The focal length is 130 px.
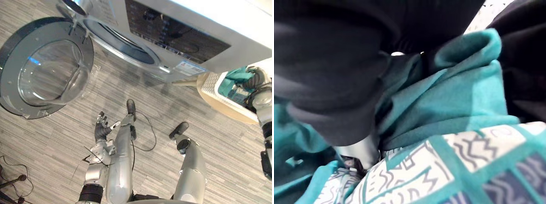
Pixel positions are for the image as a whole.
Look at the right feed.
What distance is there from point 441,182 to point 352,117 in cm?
6.5

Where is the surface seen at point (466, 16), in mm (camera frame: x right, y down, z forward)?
(29, -44, 62)

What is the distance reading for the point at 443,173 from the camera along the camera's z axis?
0.234ft

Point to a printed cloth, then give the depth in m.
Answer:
(474,157), 0.072 m

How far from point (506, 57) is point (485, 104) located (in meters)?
0.086

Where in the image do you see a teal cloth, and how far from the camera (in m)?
[461, 97], 0.072 m

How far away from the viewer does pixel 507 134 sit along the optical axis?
0.068 metres

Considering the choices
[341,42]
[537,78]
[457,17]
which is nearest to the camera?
[341,42]

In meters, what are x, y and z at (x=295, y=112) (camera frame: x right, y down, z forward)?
(-0.055, 0.002, 0.064)

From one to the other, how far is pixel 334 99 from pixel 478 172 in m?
0.075

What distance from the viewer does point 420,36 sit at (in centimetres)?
6.8

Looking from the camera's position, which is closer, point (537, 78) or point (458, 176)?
point (458, 176)

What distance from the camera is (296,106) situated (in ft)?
0.205

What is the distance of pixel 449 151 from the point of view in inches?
2.85

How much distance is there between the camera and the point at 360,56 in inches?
1.77

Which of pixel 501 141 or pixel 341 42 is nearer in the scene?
pixel 341 42

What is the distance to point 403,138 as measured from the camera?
84 mm

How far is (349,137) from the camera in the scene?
7.5 cm
